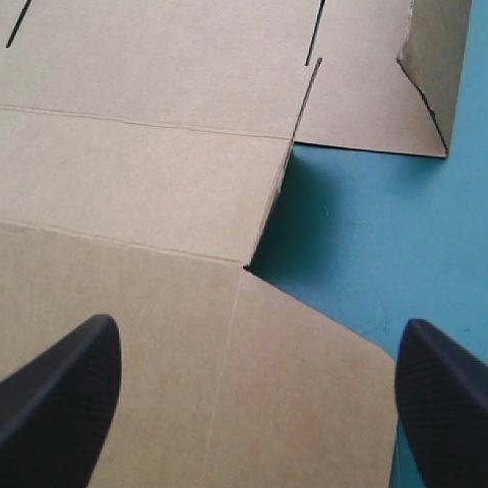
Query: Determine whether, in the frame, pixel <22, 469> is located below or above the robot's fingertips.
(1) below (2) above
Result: (1) below
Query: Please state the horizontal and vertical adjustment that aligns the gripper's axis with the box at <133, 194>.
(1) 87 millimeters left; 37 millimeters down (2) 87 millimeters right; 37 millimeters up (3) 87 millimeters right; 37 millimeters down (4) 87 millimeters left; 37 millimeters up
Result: (1) 87 millimeters left; 37 millimeters down
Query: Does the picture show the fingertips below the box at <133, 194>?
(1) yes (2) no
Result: (1) yes
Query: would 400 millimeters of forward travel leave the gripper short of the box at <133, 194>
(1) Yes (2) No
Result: (2) No
